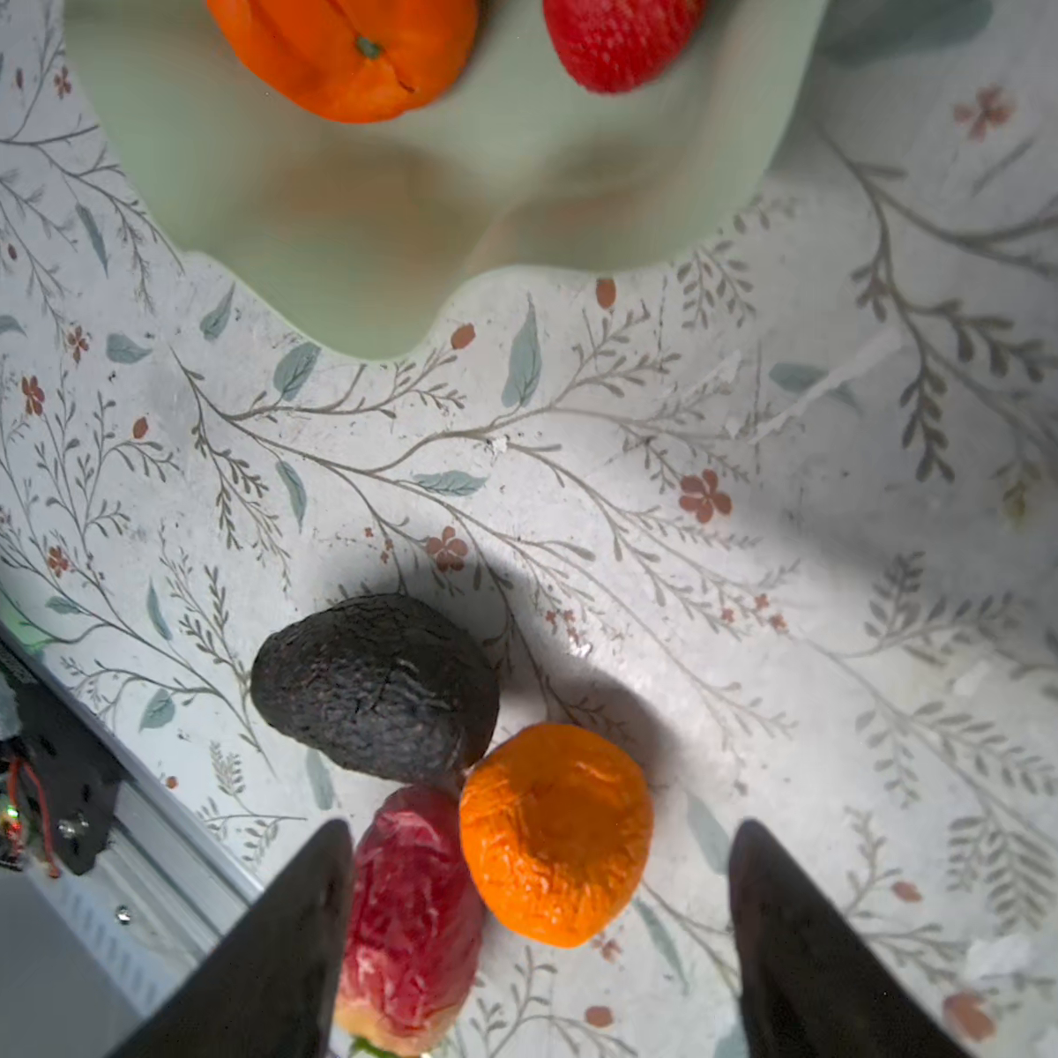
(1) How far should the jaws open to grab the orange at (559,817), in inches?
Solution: Roughly 2.0 in.
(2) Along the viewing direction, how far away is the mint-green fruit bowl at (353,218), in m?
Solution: 0.169 m or so.
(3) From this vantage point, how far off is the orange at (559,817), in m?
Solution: Approximately 0.149 m.
